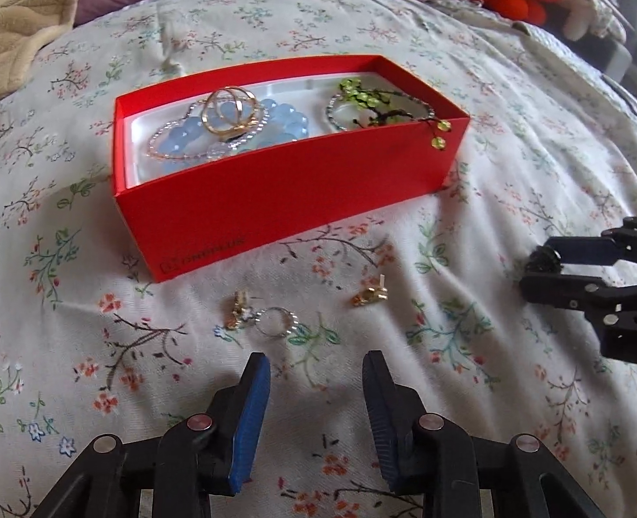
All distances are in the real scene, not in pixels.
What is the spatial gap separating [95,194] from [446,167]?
219mm

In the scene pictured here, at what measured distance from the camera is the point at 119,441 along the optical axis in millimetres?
62

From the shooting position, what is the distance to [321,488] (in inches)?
3.93

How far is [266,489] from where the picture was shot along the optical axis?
9.7cm

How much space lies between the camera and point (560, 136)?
281 millimetres

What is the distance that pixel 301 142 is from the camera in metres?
0.12

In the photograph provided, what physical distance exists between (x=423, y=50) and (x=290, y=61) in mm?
271

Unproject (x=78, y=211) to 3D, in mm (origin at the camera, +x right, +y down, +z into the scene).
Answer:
(-145, -31, 153)

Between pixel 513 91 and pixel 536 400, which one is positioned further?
pixel 513 91

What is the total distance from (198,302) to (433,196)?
154mm

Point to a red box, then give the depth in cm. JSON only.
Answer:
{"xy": [275, 197], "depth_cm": 13.9}

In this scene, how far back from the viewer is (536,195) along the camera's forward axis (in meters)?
0.21

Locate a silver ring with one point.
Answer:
(277, 323)

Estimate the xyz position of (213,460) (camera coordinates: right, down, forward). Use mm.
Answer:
(-26, 49, 64)

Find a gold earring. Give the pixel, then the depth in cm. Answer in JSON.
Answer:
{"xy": [237, 312], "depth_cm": 14.1}

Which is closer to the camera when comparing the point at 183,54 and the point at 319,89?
the point at 319,89

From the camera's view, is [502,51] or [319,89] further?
[502,51]

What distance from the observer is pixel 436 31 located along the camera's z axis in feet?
1.22

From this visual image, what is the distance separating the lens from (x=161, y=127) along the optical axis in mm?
150

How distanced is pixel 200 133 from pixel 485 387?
0.19m
